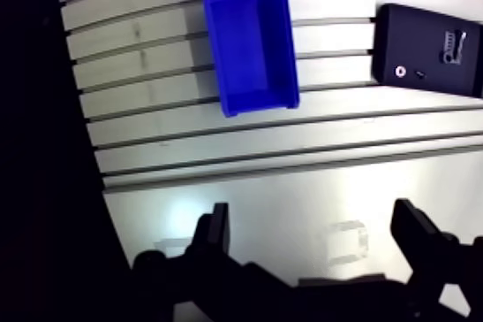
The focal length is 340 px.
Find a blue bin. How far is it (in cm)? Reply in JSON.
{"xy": [249, 50], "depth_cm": 46.9}
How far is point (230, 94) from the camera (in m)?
0.494
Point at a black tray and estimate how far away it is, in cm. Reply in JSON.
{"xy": [434, 49], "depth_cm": 45.9}
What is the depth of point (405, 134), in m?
0.525
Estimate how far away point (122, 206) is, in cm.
56.2
